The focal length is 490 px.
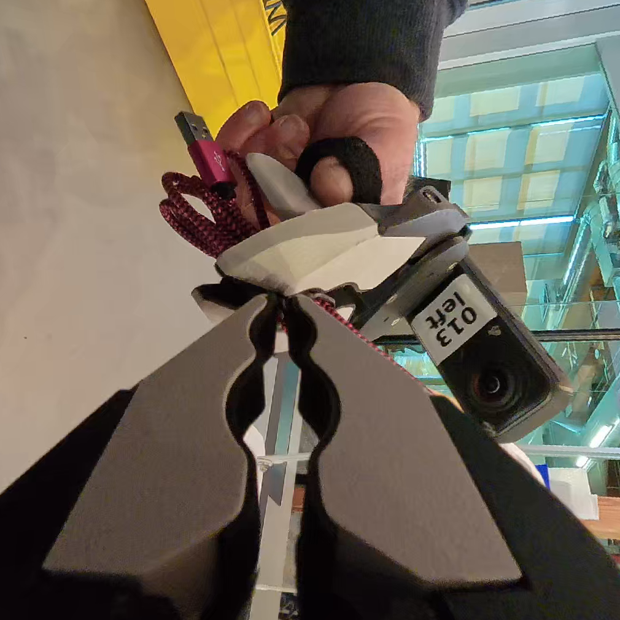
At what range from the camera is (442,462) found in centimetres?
8.0

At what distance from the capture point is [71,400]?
1.016 feet

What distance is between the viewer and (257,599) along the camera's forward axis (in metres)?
0.622

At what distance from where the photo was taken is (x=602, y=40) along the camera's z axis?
16.098 ft

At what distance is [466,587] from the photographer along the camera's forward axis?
0.062m

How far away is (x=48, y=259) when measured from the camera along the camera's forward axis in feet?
0.983
